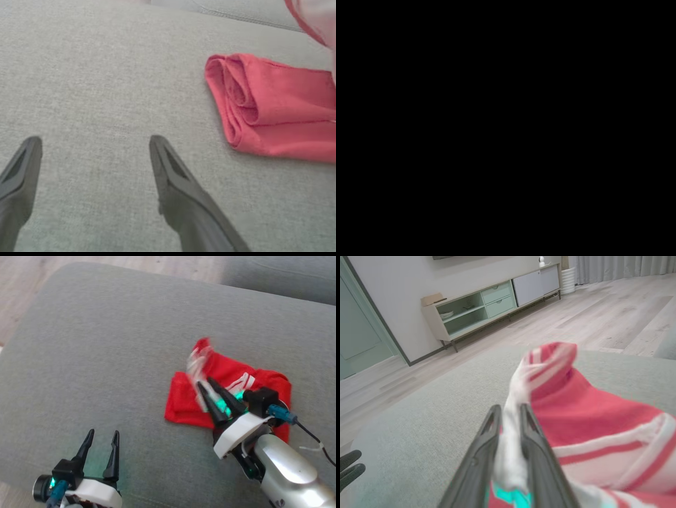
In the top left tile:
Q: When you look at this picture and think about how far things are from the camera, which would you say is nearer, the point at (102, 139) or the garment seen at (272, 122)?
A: The point at (102, 139), I think.
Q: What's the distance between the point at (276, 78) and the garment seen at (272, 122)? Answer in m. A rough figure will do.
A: Roughly 0.04 metres.
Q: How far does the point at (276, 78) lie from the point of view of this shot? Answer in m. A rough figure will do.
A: 0.21 metres or so.
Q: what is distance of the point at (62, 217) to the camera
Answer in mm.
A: 128 millimetres, roughly.
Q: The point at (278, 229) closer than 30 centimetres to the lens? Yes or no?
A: yes
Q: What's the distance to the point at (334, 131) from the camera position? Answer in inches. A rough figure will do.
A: It's about 8 inches away.
